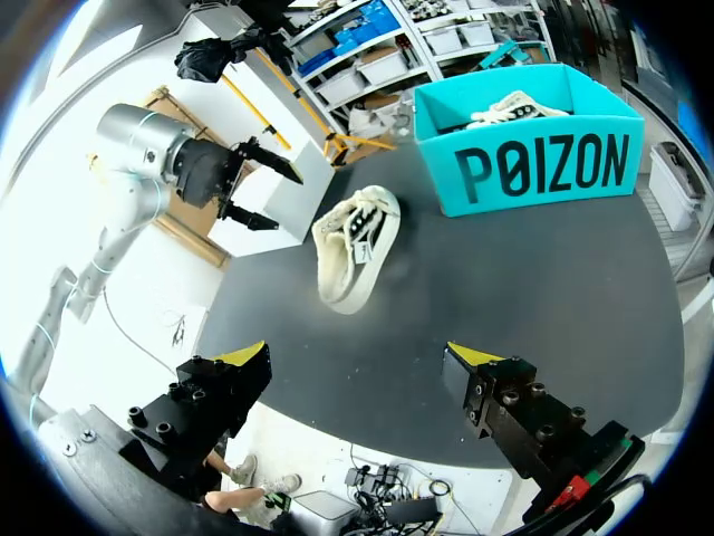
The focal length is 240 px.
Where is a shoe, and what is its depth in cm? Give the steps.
Location: (355, 235)
Edge pixels: (312, 228), (383, 260)
Apparent span = √((383 - 312)² + (260 - 228)²) = 78 px
Actual span ≈ 13.0 cm
Depth = focal length × actual span / apparent span = 240 × 13.0 / 78 = 40.0 cm
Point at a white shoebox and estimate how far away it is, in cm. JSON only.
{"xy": [291, 203], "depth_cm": 56.1}
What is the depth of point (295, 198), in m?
0.57
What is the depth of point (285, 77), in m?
1.51
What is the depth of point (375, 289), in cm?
39.1
